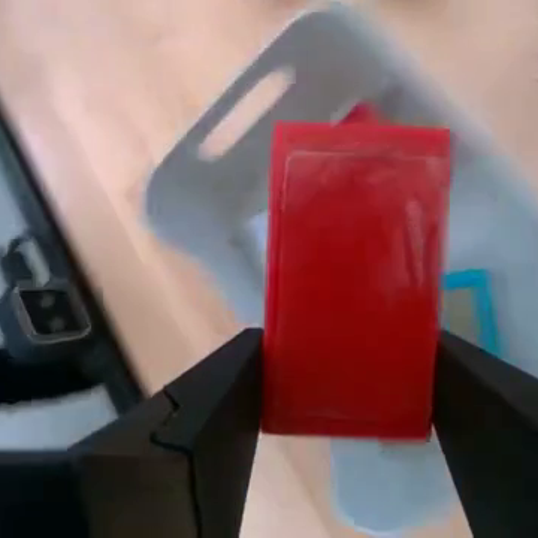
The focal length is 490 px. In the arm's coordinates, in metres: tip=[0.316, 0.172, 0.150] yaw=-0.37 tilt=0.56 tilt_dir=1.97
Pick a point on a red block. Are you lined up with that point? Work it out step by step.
Red block: pixel (357, 172)
Spot straight below the gripper: (351, 348)
Offset right in the picture ≈ 0.008 m
Offset up in the picture ≈ 0.035 m
Picture right, in the arm's axes = (cos(yaw), sin(yaw)) = (cos(-0.37), sin(-0.37)) = (0.932, -0.362)
Picture up, in the arm's axes = (-sin(yaw), cos(yaw)) = (0.362, 0.932)
Move = offset right * picture right + offset up * picture up = 0.008 * (0.932, -0.362) + 0.035 * (0.362, 0.932) = (0.020, 0.030) m
New position = tip + move = (0.316, 0.172) + (0.020, 0.030) = (0.336, 0.202) m
Distance to move = sqrt(0.020^2 + 0.030^2) = 0.036 m
Lined up (within 0.02 m)? 0.036 >= 0.02, so no
